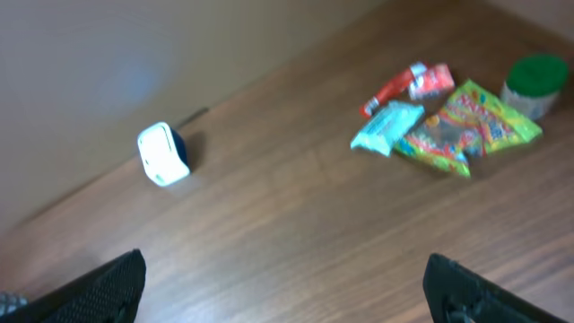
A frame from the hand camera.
the round green-lidded container at pixel column 536, row 82-pixel column 285, row 22 closer to camera ... round green-lidded container at pixel column 536, row 82
point-to-point distance the round green-lidded container at pixel column 536, row 82–pixel column 508, row 272 (centimeters) ... 28.3
pixel column 277, row 49 camera range (centimeters) ... 72.9
pixel column 508, row 272 depth value (centimeters) ... 38.4
pixel column 303, row 278 depth (from camera) (centimeters) ... 47.8
Euclidean distance pixel column 135, row 182 to pixel column 393, row 76 (centimeters) ... 67.6
